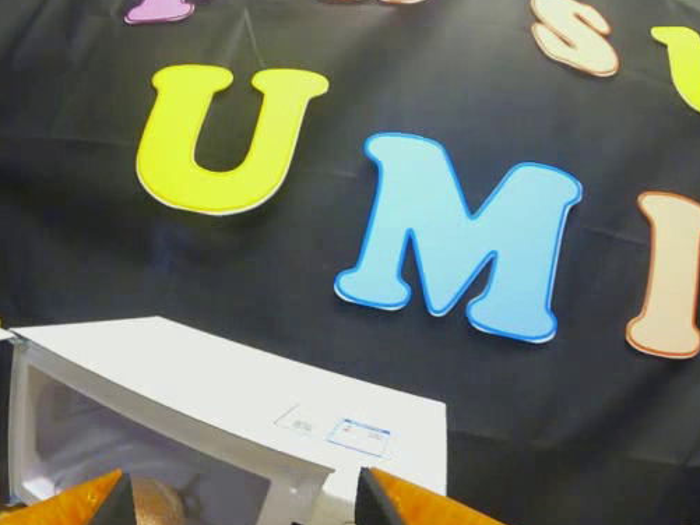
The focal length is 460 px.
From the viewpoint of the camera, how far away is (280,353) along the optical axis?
0.667 metres

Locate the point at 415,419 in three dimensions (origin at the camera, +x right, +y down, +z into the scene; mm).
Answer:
(69, 169, 408)

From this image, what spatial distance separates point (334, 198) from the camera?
27.13 inches

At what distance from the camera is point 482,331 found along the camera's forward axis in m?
0.629

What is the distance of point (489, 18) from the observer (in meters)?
0.700

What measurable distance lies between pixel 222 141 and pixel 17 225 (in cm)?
49.0

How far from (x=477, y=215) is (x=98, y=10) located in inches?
40.13

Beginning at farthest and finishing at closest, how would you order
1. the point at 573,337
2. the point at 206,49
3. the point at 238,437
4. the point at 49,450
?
the point at 206,49 > the point at 573,337 > the point at 49,450 > the point at 238,437

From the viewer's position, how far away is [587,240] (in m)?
0.624

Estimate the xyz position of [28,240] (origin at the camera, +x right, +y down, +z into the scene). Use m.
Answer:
(-0.644, -0.063, 0.740)

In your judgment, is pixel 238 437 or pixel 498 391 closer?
pixel 238 437

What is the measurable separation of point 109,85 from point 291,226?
1.786 ft

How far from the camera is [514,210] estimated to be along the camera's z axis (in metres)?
0.644

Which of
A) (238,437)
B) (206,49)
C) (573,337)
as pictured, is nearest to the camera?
(238,437)

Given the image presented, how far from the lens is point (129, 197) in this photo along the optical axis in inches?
28.96

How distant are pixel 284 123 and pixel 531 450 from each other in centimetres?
70.2

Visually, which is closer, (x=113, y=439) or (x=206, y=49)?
(x=113, y=439)

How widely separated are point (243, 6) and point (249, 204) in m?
0.508

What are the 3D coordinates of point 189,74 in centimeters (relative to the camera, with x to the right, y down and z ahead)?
(-28.4, -41.5, 74.8)

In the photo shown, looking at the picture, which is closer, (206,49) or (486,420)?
(486,420)

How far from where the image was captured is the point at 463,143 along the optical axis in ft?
2.202

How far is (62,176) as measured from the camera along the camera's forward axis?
2.471 ft

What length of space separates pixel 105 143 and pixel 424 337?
705 mm
